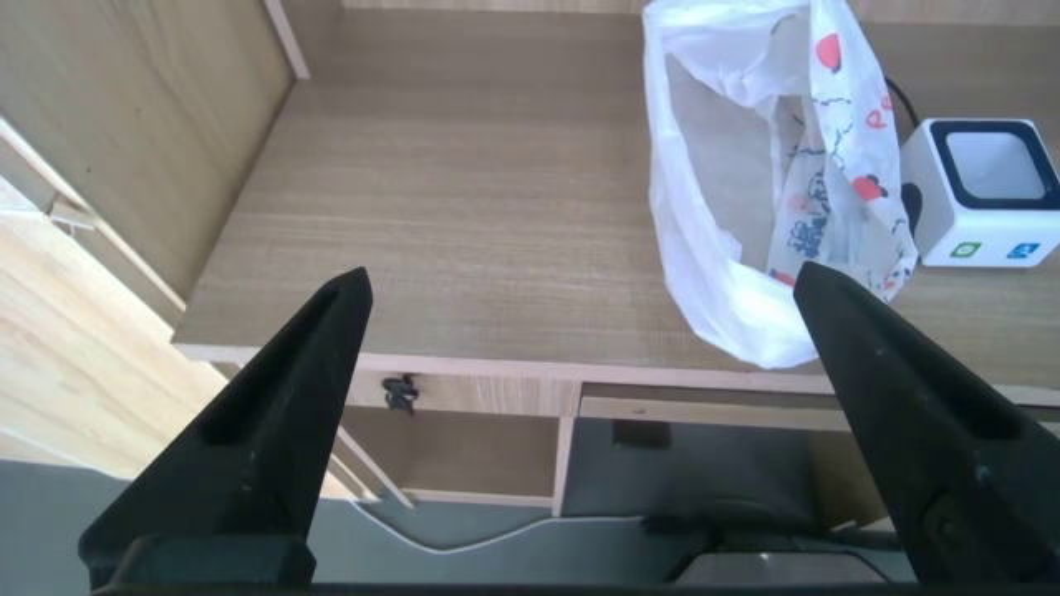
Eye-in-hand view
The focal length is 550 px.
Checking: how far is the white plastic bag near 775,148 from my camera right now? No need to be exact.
It's 52 centimeters away.
